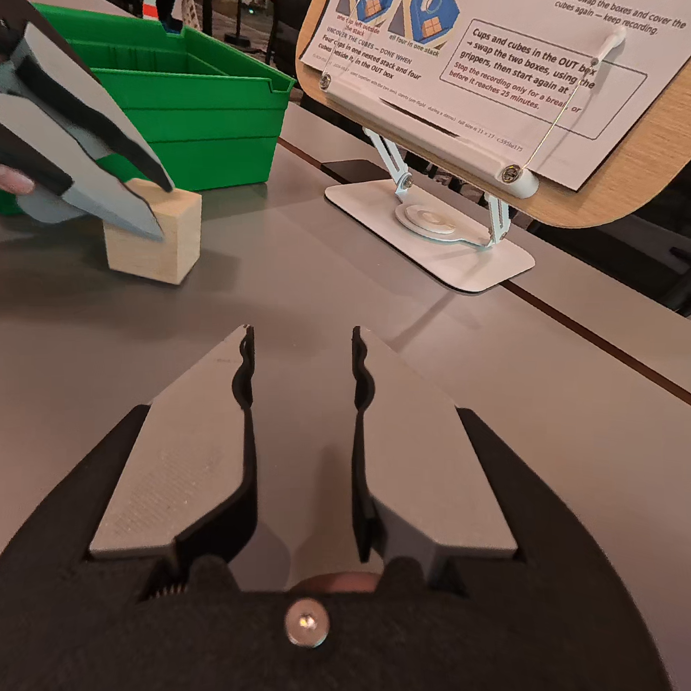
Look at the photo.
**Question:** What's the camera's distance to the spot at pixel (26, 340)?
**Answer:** 0.200 m from the camera.

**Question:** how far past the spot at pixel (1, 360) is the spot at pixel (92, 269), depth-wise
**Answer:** Roughly 0.072 m.

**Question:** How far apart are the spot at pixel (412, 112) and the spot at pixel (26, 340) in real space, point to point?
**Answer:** Somewhere around 0.324 m.

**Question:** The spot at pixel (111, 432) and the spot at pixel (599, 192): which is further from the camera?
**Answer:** The spot at pixel (599, 192) is deeper.

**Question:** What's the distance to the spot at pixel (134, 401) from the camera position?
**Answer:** 0.193 m, roughly.

